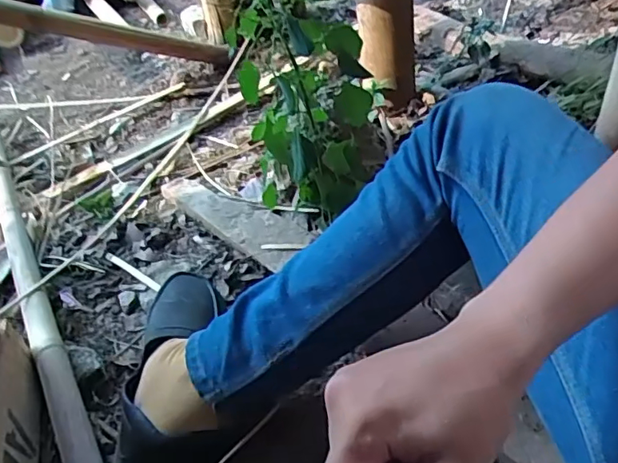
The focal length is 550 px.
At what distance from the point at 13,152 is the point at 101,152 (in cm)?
19.2

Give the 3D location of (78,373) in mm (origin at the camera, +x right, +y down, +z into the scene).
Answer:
(-270, 168, 653)

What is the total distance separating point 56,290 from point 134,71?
0.701 meters

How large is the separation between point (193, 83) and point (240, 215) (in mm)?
491

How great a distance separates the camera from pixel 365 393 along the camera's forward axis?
258mm

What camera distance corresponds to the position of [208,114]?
3.558 feet

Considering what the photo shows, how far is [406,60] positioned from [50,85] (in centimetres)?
89.4

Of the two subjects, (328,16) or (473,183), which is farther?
(328,16)

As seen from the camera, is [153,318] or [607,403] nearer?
[607,403]

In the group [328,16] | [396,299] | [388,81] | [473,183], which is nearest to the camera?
[473,183]

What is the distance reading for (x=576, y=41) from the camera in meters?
1.081

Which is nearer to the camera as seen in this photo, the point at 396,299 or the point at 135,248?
the point at 396,299

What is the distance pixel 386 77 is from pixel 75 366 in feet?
2.214

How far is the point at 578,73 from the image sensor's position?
860mm

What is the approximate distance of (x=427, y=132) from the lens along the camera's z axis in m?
0.526

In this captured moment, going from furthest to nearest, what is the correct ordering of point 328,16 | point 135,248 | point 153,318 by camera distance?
point 328,16
point 135,248
point 153,318

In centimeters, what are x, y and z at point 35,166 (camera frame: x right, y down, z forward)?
(-52.5, -12.5, 107.3)

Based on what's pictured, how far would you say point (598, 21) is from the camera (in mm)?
1114

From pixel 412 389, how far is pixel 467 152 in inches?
10.77

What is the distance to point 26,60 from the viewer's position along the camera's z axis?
57.60 inches

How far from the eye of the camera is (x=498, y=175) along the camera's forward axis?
454 millimetres

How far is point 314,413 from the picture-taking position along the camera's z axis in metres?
0.579

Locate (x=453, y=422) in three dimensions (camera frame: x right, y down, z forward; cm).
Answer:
(6.6, 8.8, 24.9)
